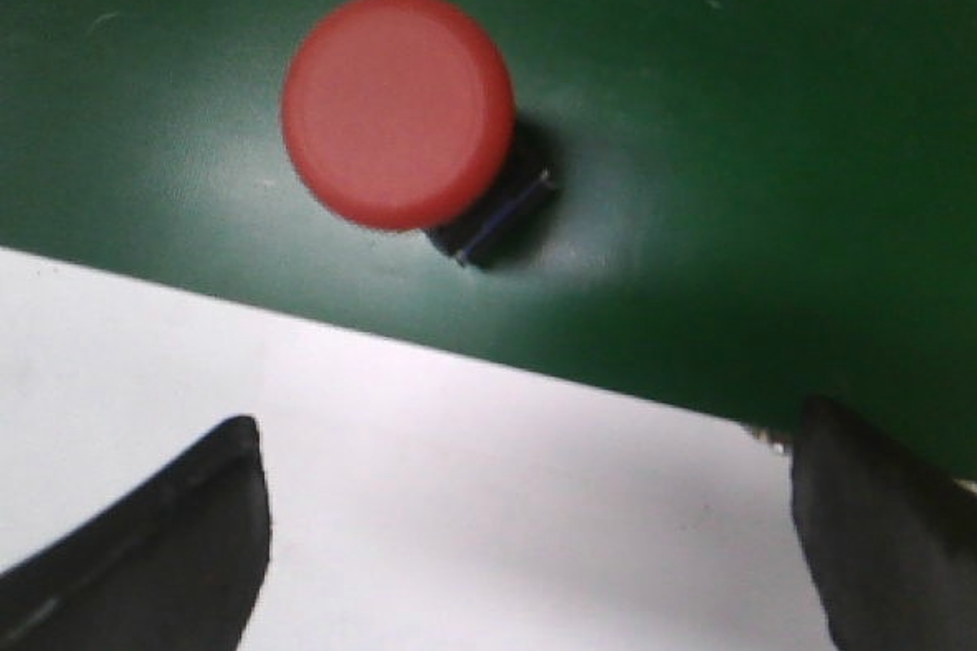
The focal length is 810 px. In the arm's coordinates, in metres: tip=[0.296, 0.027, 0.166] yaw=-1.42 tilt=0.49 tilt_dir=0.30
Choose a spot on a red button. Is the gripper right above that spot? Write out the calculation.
Red button: pixel (399, 98)
Going straight down, the gripper lands at: (581, 400)
Error right in the picture: about -0.018 m
Error up in the picture: about 0.052 m
Picture right, in the arm's axes = (cos(yaw), sin(yaw)) = (cos(-1.42), sin(-1.42)) = (0.150, -0.989)
Picture up, in the arm's axes = (-sin(yaw), cos(yaw)) = (0.989, 0.150)
Move = error right * picture right + error up * picture up = -0.018 * (0.150, -0.989) + 0.052 * (0.989, 0.150) = (0.049, 0.026) m
Target = tip + move = (0.296, 0.027) + (0.049, 0.026) = (0.345, 0.053) m
Distance to move = sqrt(0.049^2 + 0.026^2) = 0.055 m
Lined up (within 0.02 m)? 0.055 >= 0.02, so no
